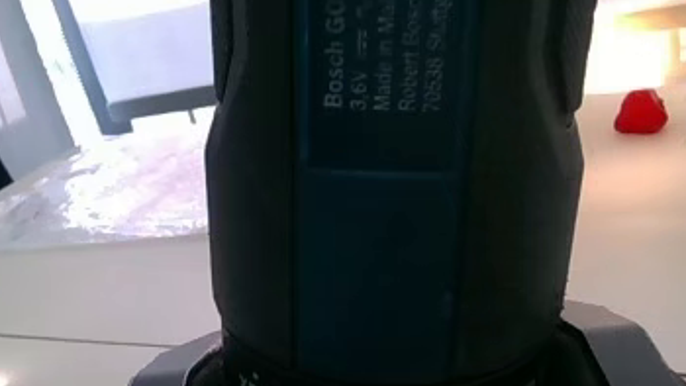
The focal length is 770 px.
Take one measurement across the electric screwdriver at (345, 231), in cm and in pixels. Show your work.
True size ≈ 3.5 cm
Edges: (210, 231), (573, 231)
Apparent size = 573 - 210 = 363 px
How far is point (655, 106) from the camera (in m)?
0.505
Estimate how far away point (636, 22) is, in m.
0.405
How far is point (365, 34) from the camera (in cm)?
6.2
